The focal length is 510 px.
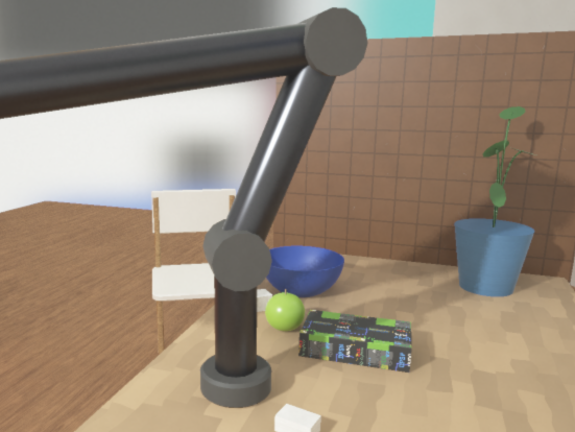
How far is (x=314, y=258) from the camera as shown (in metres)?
1.14

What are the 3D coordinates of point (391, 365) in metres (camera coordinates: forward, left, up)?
(0.770, -0.154, -0.223)

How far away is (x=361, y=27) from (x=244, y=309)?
366mm

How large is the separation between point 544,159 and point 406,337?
623 millimetres

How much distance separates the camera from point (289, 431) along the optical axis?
606 mm

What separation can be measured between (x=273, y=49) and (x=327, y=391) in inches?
17.85

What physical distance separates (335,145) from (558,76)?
489 millimetres

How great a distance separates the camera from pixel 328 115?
128.1cm

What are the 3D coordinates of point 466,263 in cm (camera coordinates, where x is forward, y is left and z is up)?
(109.2, -36.8, -9.9)

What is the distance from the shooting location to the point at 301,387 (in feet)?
2.34

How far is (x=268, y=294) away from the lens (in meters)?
0.97

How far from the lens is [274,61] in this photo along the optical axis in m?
0.58

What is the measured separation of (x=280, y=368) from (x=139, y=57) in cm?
48.1

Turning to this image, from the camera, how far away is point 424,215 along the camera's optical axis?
1.27m

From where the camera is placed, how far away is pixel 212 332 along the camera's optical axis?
0.87 metres

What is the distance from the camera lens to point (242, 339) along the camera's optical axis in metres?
0.66

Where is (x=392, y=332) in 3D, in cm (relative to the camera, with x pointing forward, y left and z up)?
(80.7, -16.2, -18.1)

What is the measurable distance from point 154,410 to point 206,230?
1.96 meters
